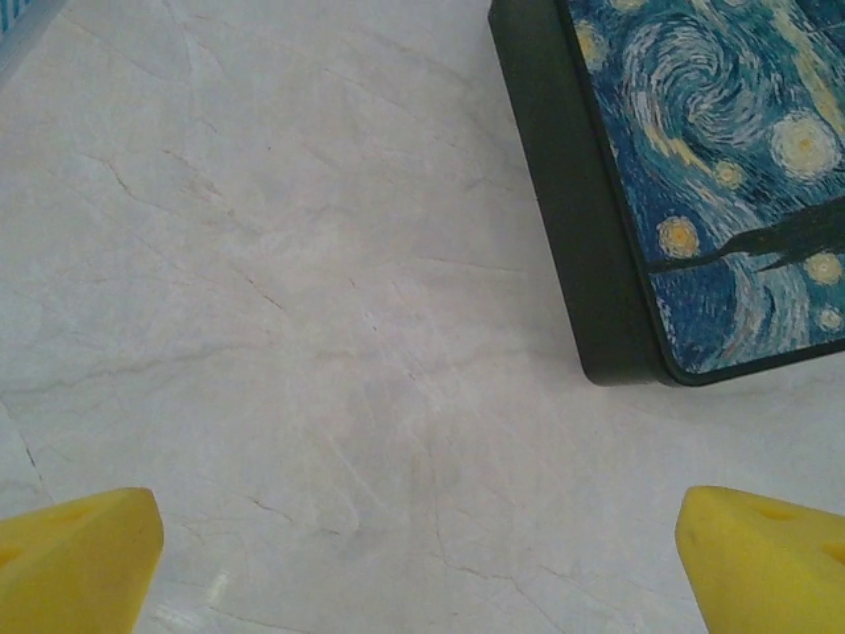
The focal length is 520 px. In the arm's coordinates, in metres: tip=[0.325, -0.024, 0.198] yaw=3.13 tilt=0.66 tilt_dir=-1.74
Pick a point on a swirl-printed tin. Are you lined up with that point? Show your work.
Swirl-printed tin: pixel (713, 197)
Going straight down, the gripper lands at: (378, 453)
Offset right in the picture ≈ 0.134 m
Offset up in the picture ≈ 0.105 m
Picture right, in the arm's axes = (cos(yaw), sin(yaw)) = (cos(3.13), sin(3.13)) = (-1.000, 0.012)
Picture up, in the arm's axes = (-sin(yaw), cos(yaw)) = (-0.012, -1.000)
Move = offset right * picture right + offset up * picture up = 0.134 * (-1.000, 0.012) + 0.105 * (-0.012, -1.000) = (-0.135, -0.103) m
Target = tip + move = (0.325, -0.024) + (-0.135, -0.103) = (0.190, -0.127) m
Length of the move = sqrt((-0.135)^2 + (-0.103)^2) = 0.170 m
Lined up (within 0.02 m)? 0.170 >= 0.02, so no
